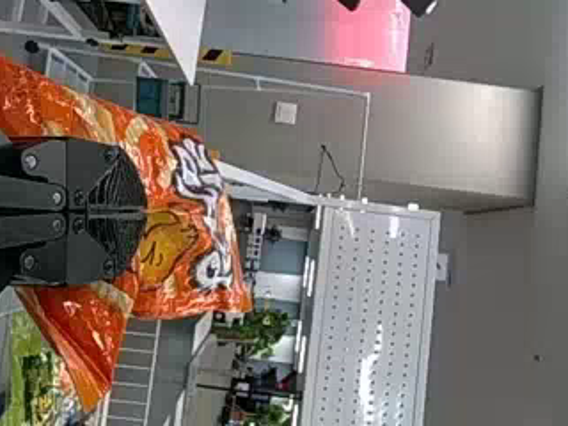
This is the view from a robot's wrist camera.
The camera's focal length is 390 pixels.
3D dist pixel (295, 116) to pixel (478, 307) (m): 1.9
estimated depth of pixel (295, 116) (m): 2.3
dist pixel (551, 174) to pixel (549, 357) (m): 1.0
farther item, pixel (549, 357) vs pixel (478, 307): pixel (478, 307)
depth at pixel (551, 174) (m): 2.2
